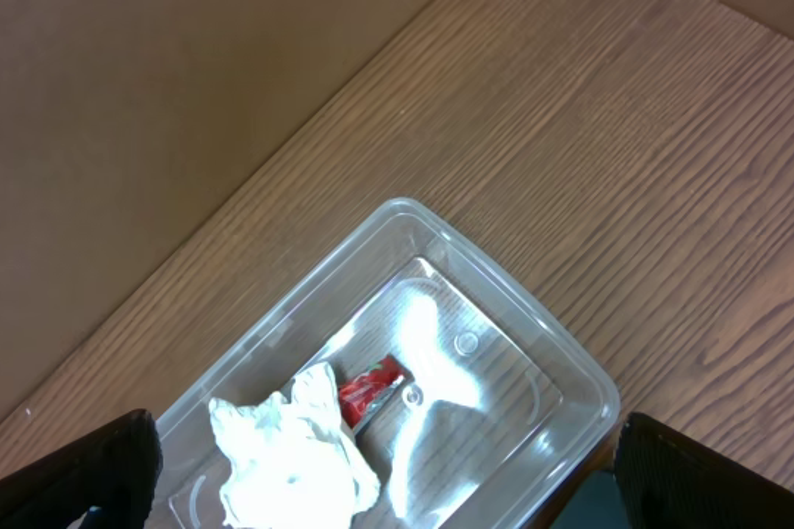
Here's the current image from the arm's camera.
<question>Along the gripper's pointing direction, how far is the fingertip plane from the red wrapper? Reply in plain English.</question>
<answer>0.198 m or so.</answer>
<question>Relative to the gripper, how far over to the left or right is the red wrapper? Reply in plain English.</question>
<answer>0.013 m left, approximately.</answer>
